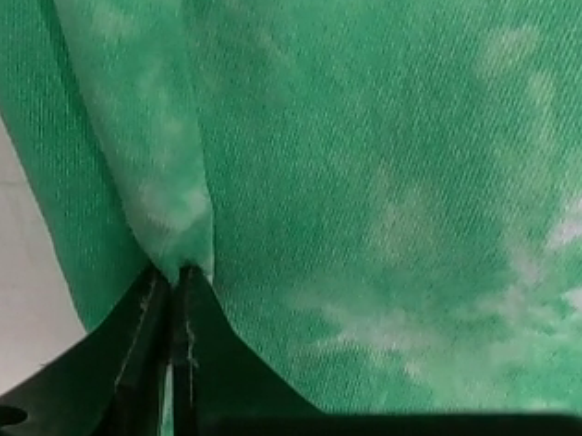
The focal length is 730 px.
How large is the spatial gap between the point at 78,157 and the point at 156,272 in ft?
0.09

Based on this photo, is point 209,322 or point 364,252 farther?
point 364,252

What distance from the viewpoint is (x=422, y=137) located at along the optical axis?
134mm

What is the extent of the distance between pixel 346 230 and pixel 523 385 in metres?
0.05

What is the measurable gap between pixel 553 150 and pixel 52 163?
0.300 ft

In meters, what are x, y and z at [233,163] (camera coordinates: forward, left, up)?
(0.136, 0.011, 0.010)

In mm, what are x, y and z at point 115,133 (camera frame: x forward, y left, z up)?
(129, 32, 15)

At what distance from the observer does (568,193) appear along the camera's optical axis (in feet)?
0.45

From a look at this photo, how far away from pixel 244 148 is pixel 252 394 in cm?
6.1

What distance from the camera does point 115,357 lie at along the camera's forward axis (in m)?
0.09

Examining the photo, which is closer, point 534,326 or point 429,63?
point 429,63

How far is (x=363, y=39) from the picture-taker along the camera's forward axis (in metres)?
0.12

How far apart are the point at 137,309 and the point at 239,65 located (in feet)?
0.15

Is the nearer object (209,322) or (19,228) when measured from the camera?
(209,322)

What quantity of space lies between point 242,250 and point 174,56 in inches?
1.63

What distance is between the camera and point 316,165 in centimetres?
13.6

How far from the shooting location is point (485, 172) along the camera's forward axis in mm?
136

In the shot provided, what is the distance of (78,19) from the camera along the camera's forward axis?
119mm

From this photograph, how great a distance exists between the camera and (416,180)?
0.452ft

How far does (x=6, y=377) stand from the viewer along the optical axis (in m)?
0.16

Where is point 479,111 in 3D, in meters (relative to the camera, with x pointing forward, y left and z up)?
(0.131, -0.033, 0.019)
